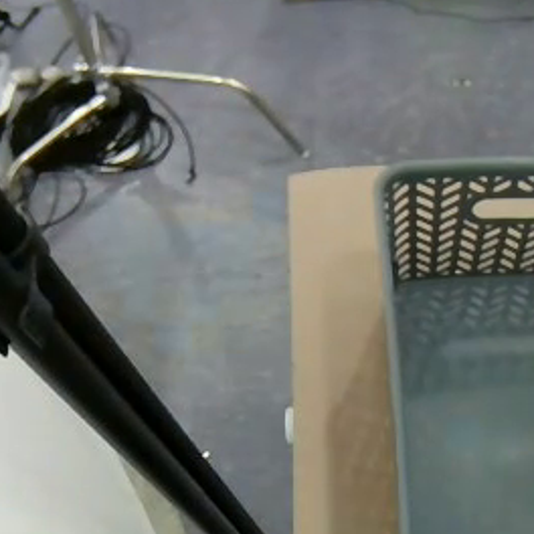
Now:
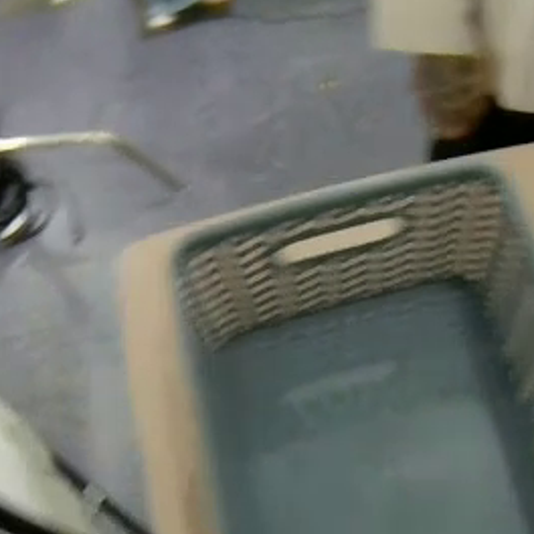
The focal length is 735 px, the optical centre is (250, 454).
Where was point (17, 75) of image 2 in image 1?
[154, 10]
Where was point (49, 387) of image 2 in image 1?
[135, 317]
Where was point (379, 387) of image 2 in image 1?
out of view
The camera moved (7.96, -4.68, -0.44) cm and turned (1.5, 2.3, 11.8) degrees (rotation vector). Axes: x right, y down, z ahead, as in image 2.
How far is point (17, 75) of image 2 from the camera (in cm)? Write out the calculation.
In image 1: (154, 10)
Lens distortion: too large to triangulate
Depth by eye ≈ 197.5 cm
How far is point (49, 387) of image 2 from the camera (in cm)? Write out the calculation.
In image 1: (135, 317)
Lens distortion: too large to triangulate
Depth by eye ≈ 160.8 cm
